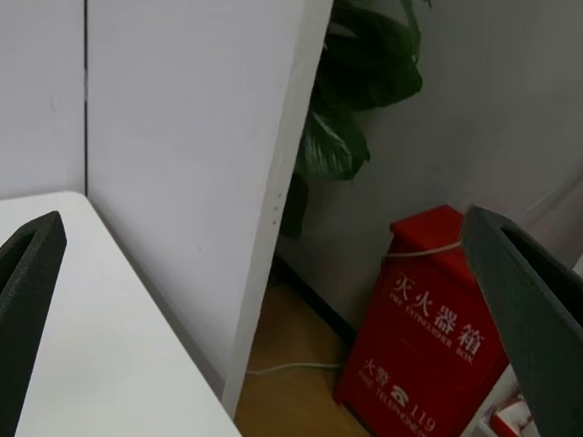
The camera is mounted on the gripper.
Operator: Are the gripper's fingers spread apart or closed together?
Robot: Spread apart
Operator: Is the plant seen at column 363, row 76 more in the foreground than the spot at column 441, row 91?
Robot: yes
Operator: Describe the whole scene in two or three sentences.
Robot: A white tabletop sits beside a pale upright panel, with dark gripper fingers showing at the left and right edges. Beyond the panel, green leaves hang near a grey wall, and a red box with white Chinese and English lettering stands on a brownish floor. A pale cable runs across the box and another lies along the floor.
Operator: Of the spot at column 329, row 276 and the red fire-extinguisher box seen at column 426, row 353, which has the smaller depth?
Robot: the red fire-extinguisher box seen at column 426, row 353
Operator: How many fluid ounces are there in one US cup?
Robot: One US cup holds 8 US fluid ounces.
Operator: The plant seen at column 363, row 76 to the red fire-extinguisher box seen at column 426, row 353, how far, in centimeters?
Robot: 63.9 cm
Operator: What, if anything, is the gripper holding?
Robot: Nothing
